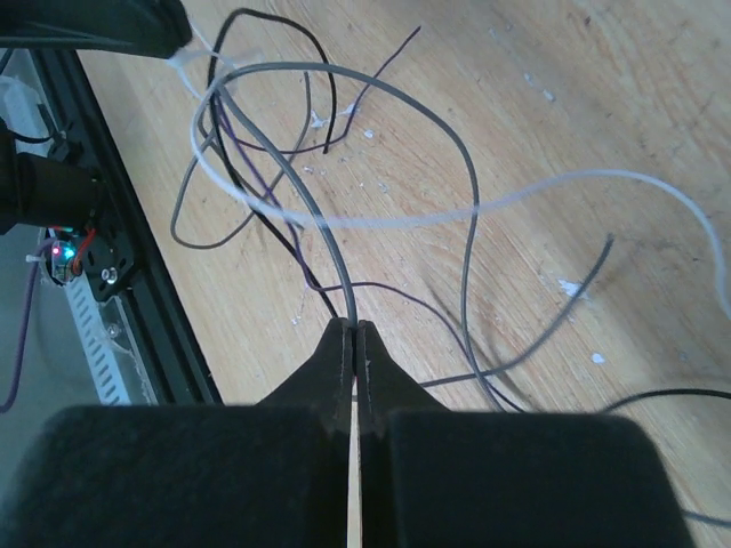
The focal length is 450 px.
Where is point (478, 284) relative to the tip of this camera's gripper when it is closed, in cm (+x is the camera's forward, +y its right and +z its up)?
(10.2, 6.7, 1.4)

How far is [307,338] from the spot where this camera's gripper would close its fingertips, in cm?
16.2

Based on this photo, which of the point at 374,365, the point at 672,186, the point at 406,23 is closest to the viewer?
the point at 374,365

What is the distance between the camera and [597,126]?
227mm

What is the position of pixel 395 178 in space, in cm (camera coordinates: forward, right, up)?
(28.2, 1.7, 6.2)

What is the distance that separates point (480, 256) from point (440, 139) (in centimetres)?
7.6

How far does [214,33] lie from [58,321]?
0.326m

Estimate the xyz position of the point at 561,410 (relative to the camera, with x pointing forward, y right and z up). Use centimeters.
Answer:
(22.5, 9.7, -6.7)

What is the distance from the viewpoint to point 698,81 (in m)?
0.207

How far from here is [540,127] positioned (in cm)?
24.1

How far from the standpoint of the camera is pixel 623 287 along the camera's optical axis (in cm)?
21.6

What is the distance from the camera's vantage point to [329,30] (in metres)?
0.318

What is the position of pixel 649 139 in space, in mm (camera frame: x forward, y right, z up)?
(215, 136, 67)

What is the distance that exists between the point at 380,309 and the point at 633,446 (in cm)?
24.8

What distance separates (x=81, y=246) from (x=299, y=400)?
0.426 m

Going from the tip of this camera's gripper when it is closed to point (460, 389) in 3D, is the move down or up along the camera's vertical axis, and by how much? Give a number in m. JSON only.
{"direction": "down", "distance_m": 0.045}

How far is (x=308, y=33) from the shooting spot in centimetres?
32.6

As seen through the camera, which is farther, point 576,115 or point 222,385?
point 222,385

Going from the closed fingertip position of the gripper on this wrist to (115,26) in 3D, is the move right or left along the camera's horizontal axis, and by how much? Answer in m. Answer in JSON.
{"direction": "left", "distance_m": 0.076}

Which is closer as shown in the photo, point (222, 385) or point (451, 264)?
point (451, 264)

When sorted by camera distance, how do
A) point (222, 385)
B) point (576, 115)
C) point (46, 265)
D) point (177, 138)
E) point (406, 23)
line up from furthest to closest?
1. point (46, 265)
2. point (177, 138)
3. point (222, 385)
4. point (406, 23)
5. point (576, 115)

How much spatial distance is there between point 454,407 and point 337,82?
0.746 ft

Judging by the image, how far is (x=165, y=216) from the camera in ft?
1.285

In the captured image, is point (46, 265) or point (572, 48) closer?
point (572, 48)

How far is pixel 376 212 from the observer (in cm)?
28.7

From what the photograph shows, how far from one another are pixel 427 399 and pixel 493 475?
0.182 ft

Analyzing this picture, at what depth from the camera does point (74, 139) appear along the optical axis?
459mm
